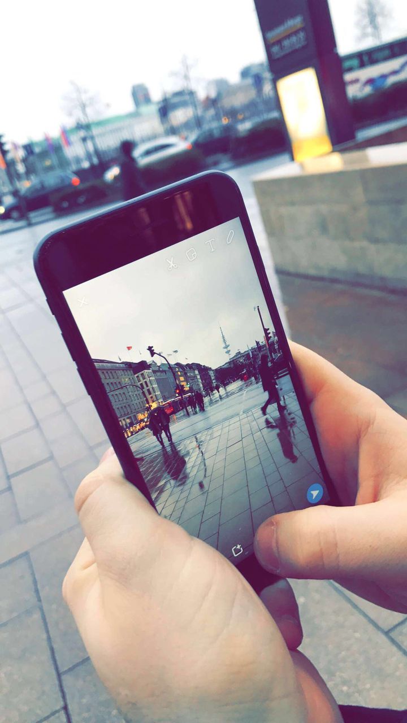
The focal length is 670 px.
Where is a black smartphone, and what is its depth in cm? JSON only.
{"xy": [187, 362], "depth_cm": 21.8}
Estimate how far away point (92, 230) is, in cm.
20.5
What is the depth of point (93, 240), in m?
0.205
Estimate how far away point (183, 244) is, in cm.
21.8
